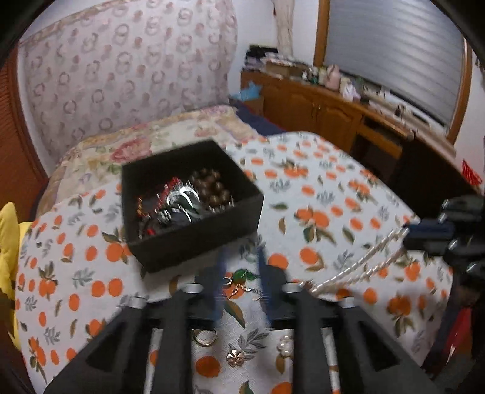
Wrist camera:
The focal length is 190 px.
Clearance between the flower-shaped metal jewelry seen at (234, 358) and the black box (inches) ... 4
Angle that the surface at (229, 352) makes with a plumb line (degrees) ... 90
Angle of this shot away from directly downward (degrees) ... 46
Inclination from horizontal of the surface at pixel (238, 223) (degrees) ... 89
